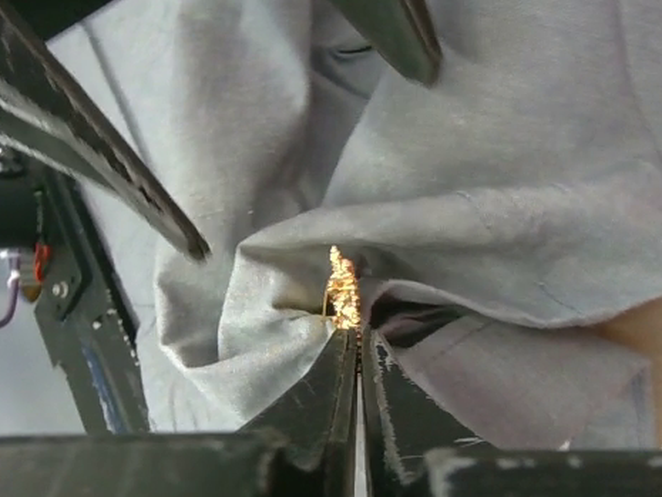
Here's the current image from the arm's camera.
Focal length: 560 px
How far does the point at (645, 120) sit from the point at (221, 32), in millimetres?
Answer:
Roughly 159 mm.
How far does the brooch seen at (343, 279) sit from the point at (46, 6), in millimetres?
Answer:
Roughly 107 mm.
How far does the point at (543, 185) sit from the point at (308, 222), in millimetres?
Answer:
Roughly 71 mm.
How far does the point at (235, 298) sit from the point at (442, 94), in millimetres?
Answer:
Roughly 93 mm.
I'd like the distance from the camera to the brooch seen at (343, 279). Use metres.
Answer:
Close to 0.154 m.
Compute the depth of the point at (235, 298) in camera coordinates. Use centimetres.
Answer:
Somewhere near 17.2 cm.
